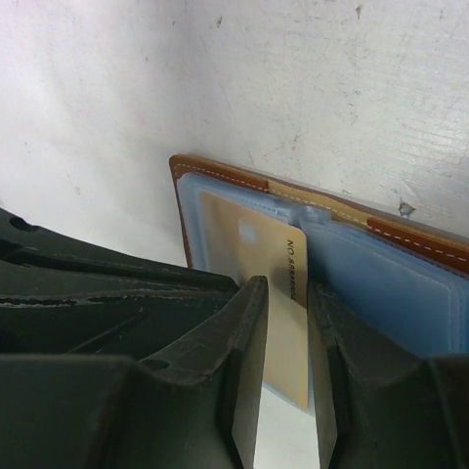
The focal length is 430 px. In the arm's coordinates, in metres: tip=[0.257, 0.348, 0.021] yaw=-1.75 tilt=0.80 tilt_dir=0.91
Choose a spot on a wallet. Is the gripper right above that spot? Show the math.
Wallet: at (455, 298)
Going straight down, the gripper lands at: (290, 283)
Error right in the image ≈ 0.056 m
Error up in the image ≈ 0.023 m (measured parallel to the ground, though from here the point appears below the landing spot)
Image right, in the arm's axes = (cos(yaw), sin(yaw)) = (cos(-1.75), sin(-1.75)) = (-0.178, -0.984)
Image up, in the arm's axes = (-sin(yaw), cos(yaw)) = (0.984, -0.178)
Move = error right · image right + error up · image up = 0.056 · (-0.178, -0.984) + 0.023 · (0.984, -0.178) = (0.013, -0.059) m
Goal = tip + move = (0.257, 0.348) + (0.013, -0.059) = (0.270, 0.289) m
Length of the move = √(0.013² + (-0.059)²) = 0.060 m
Lined up (within 0.02 m)? 0.060 ≥ 0.02, so no
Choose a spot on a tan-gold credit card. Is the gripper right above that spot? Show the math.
Tan-gold credit card: at (257, 246)
Going straight down, the gripper lands at: (290, 283)
Error right in the image ≈ -0.018 m
Error up in the image ≈ 0.007 m
Image right, in the arm's axes = (cos(yaw), sin(yaw)) = (cos(-1.75), sin(-1.75)) = (-0.178, -0.984)
Image up, in the arm's axes = (-sin(yaw), cos(yaw)) = (0.984, -0.178)
Move = error right · image right + error up · image up = -0.018 · (-0.178, -0.984) + 0.007 · (0.984, -0.178) = (0.010, 0.016) m
Goal = tip + move = (0.257, 0.348) + (0.010, 0.016) = (0.267, 0.364) m
Length of the move = √(0.010² + 0.016²) = 0.019 m
Lined up (within 0.02 m)? 0.019 < 0.02, so yes
